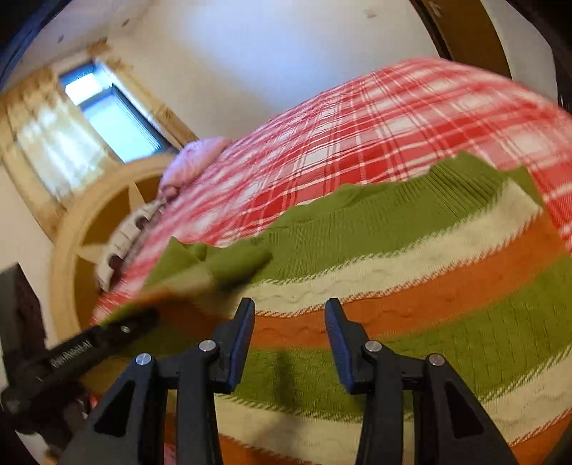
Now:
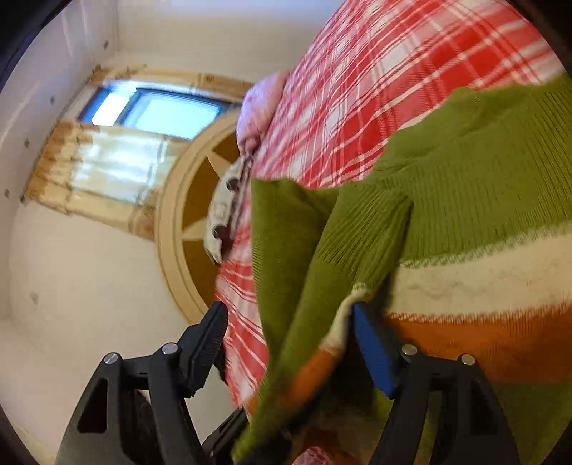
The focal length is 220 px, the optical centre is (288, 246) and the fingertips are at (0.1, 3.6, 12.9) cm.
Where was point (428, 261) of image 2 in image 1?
[289, 280]
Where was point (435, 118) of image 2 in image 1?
[322, 200]
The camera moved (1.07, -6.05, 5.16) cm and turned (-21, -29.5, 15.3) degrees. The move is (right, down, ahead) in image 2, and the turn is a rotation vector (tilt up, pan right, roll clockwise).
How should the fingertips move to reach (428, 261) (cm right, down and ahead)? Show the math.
Same point in image 1: (289, 280)
Lens distortion: noticeable, but triangulation still works here
Corrected for the turn = (289, 280) rotated by (21, 29.5, -15.3) degrees = (414, 177)
Shift in y = 177 - 261 = -84 px
Pixels from centre = 177 - 246 = -69 px
Depth = (focal length · move down - pixels from centre · move ahead) / shift = (220 · (-6.05) - (-69) · 5.16) / (-84) = (-1331 - (-356.04)) / (-84) = -974.96 / (-84) = 11.6 cm
Right of the camera ≈ 8.6 cm
Down from the camera ≈ 0.9 cm
Offset = (right, down, depth) - fingertips = (8.6, 0.9, 11.6) - (0.1, 3.6, 12.9) = (8.5, -2.7, -1.3) cm
If I closed now, would that point be between the fingertips? no
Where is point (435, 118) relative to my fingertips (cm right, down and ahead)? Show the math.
Same point in image 1: (322, 200)
Lens distortion: too large to triangulate
Depth by eye ≈ 12.4 cm
Right of the camera ≈ 11.8 cm
Down from the camera ≈ -10.3 cm
Offset = (right, down, depth) - fingertips = (11.8, -10.3, 12.4) - (0.1, 3.6, 12.9) = (11.7, -13.9, -0.5) cm
If I closed now, would that point be between the fingertips? no
